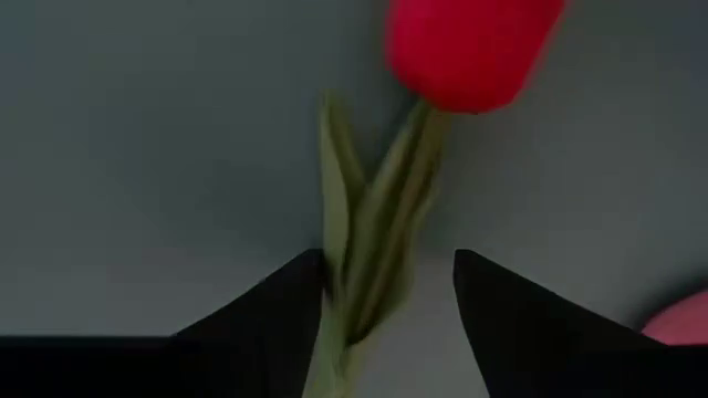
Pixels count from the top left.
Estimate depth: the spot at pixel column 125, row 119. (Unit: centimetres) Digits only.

8.7

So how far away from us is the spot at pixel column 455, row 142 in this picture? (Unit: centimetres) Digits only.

9.6

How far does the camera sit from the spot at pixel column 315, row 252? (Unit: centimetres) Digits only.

10.1

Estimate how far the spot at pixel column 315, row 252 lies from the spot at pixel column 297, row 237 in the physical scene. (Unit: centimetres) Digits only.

0.8

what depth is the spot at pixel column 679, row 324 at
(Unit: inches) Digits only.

4.9

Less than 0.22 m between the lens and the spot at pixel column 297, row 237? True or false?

True

